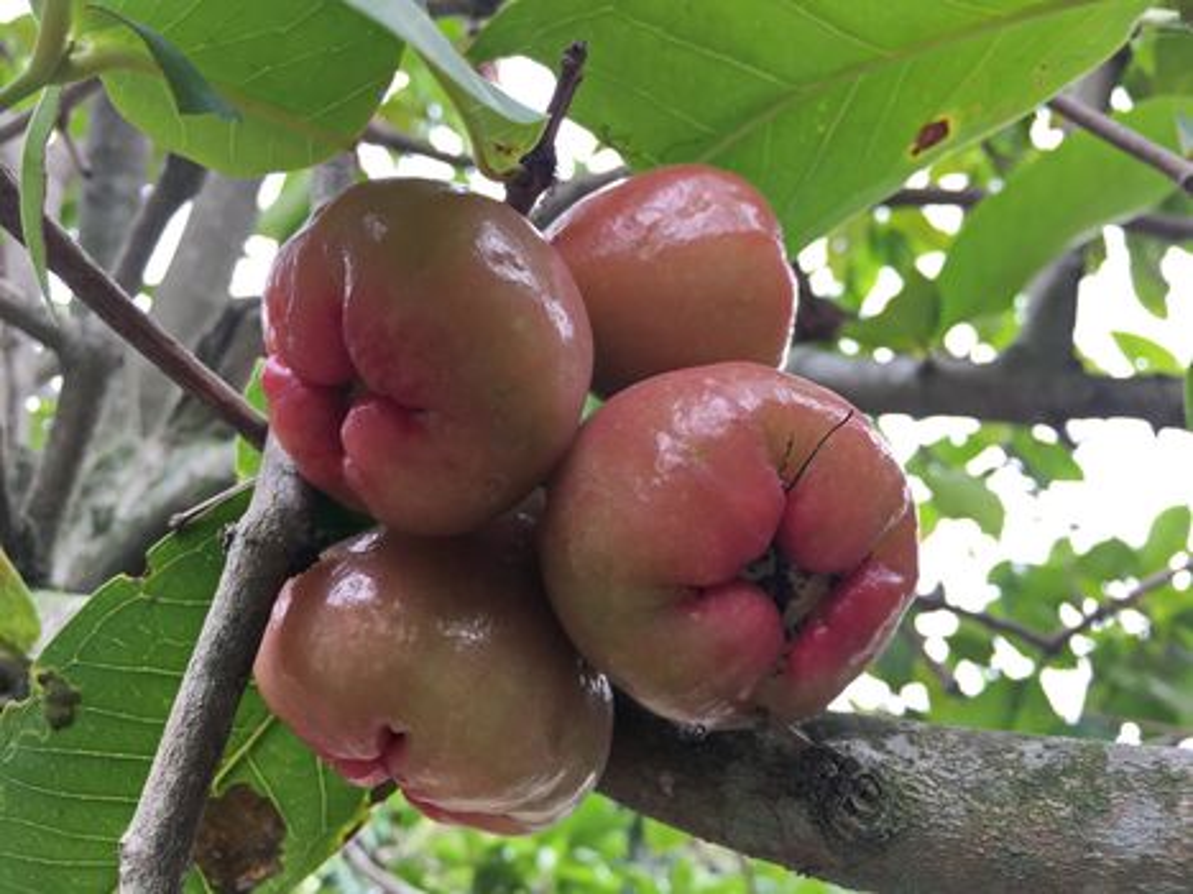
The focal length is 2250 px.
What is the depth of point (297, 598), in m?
0.35
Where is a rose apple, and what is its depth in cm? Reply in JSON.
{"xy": [729, 545], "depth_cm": 32.5}
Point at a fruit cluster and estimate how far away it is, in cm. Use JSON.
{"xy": [624, 514], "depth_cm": 32.7}
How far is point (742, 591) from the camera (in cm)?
32.9
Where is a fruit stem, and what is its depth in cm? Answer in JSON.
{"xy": [550, 131], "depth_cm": 34.9}
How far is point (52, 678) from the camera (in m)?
0.38
